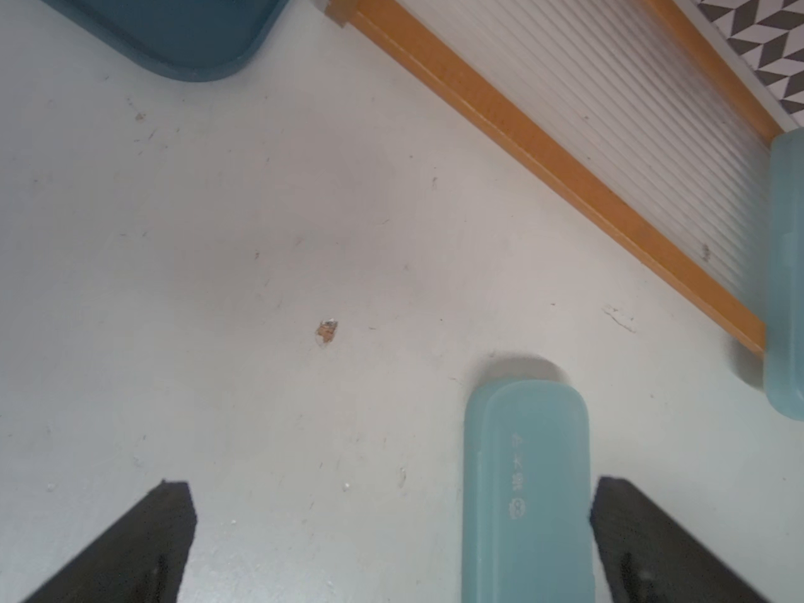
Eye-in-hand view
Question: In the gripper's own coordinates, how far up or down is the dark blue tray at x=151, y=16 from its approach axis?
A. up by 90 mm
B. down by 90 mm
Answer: A. up by 90 mm

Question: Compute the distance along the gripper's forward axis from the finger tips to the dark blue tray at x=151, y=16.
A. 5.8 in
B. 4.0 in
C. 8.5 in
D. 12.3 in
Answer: A. 5.8 in

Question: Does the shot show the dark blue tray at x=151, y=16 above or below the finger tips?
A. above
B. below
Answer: A. above

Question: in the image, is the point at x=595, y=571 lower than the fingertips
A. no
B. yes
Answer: B. yes

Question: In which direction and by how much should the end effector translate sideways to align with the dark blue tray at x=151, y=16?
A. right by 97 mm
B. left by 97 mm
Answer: B. left by 97 mm

